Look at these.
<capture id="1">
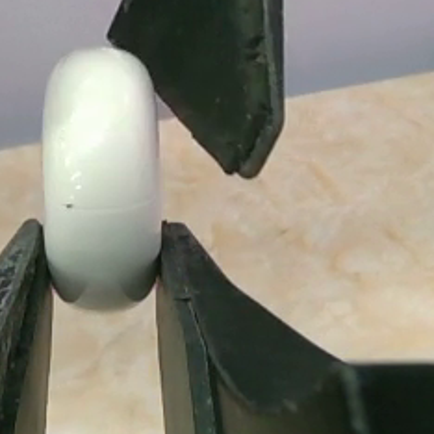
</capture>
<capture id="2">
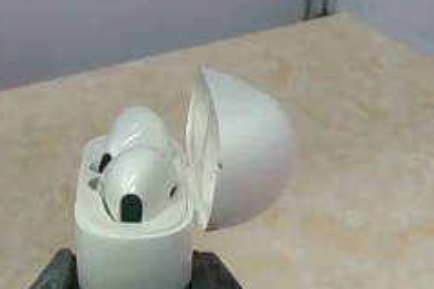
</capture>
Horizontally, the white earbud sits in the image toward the left.
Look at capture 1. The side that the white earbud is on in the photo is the left.
